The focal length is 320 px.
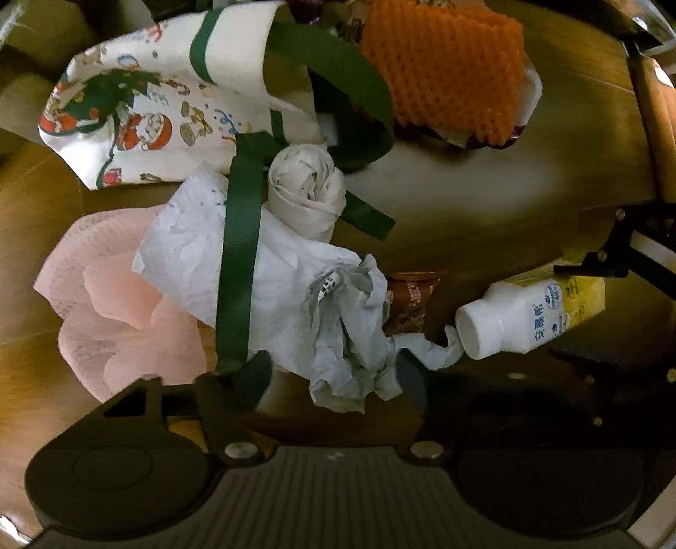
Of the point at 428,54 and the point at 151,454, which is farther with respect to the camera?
the point at 428,54

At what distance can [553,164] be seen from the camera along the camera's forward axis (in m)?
0.21

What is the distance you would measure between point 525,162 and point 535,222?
5.0 cm

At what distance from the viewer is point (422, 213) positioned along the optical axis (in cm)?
20.7

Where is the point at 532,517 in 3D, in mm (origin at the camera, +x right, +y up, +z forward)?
(33, -40, 34)

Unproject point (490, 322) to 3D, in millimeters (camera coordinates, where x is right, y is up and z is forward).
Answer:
(91, -24, 167)

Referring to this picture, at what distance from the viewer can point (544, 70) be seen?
19.6 cm

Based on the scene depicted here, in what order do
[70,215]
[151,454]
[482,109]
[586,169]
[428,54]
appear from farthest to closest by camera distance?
[586,169]
[70,215]
[482,109]
[428,54]
[151,454]

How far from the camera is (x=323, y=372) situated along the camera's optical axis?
139 mm

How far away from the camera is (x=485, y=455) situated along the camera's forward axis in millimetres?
53

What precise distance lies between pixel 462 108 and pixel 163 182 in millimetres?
189

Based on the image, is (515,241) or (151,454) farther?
(515,241)

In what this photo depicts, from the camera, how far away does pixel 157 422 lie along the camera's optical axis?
63mm

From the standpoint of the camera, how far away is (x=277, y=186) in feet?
0.42

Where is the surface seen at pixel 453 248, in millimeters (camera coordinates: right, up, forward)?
(85, 23, 214)

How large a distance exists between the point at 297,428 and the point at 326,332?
0.13 meters

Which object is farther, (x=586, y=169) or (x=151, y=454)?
(x=586, y=169)

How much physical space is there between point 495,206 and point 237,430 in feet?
0.73

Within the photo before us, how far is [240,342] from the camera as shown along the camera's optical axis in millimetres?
121

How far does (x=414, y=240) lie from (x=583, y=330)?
0.693ft

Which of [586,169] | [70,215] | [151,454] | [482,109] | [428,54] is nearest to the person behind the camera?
[151,454]

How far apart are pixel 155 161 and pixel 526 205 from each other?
0.27 m

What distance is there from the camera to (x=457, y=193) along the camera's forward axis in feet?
0.68
